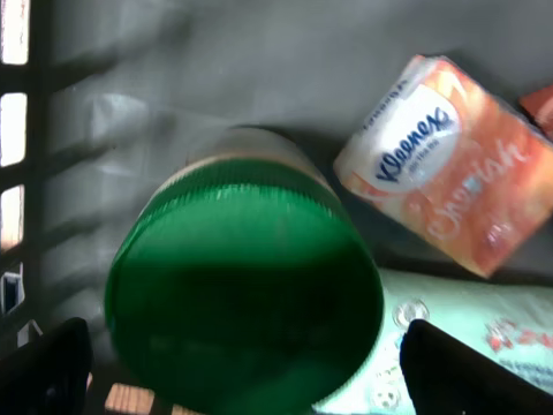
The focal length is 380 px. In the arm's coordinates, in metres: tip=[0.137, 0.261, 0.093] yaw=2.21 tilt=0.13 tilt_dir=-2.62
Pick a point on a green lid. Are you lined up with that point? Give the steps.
Green lid: at (244, 289)
Spot straight below the gripper: (239, 340)
Offset right in the picture ~ 0.002 m
Offset up in the picture ~ 0.019 m
Picture right, in the arm's axes = (cos(yaw), sin(yaw)) = (cos(2.21), sin(2.21)) = (-0.597, 0.803)
Picture up, in the arm's axes = (-sin(yaw), cos(yaw)) = (-0.803, -0.597)
Move = offset right * picture right + offset up * picture up = 0.002 * (-0.597, 0.803) + 0.019 * (-0.803, -0.597) = (-0.016, -0.010) m
Goal = tip + move = (0.137, 0.261) + (-0.016, -0.010) = (0.121, 0.251) m
Distance to move = sqrt((-0.016)**2 + (-0.010)**2) = 0.019 m
Lined up (within 0.02 m)? 0.019 < 0.02, so yes
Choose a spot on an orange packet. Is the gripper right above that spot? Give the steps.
Orange packet: at (446, 161)
Spot straight below the gripper: (239, 340)
Offset right in the picture ~ 0.072 m
Offset up in the picture ~ 0.036 m
Picture right, in the arm's axes = (cos(yaw), sin(yaw)) = (cos(2.21), sin(2.21)) = (-0.597, 0.803)
Picture up, in the arm's axes = (-sin(yaw), cos(yaw)) = (-0.803, -0.597)
Move = offset right * picture right + offset up * picture up = 0.072 * (-0.597, 0.803) + 0.036 * (-0.803, -0.597) = (-0.072, 0.036) m
Goal = tip + move = (0.137, 0.261) + (-0.072, 0.036) = (0.065, 0.297) m
Distance to move = sqrt((-0.072)**2 + 0.036**2) = 0.080 m
Lined up (within 0.02 m)? 0.080 >= 0.02, so no
